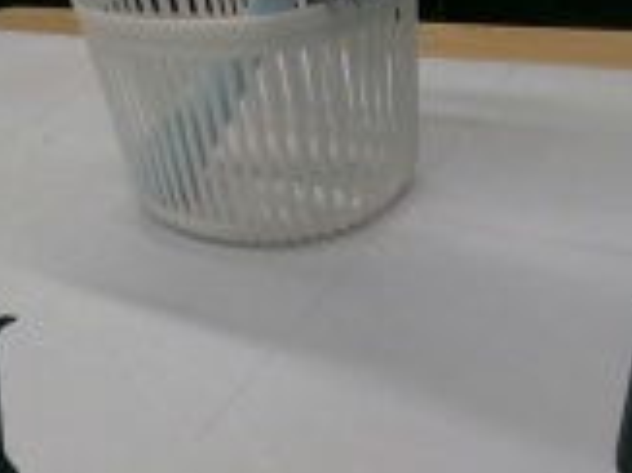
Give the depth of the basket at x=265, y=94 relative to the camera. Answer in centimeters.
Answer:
Around 29.1 cm
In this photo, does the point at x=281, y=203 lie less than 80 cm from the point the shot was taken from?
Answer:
Yes
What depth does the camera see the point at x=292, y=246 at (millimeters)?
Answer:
Around 333 mm
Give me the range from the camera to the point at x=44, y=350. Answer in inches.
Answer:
Around 11.7 in
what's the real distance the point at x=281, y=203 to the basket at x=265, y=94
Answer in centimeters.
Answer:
Around 4.5 cm
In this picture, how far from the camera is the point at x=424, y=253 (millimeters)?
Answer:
Around 318 mm
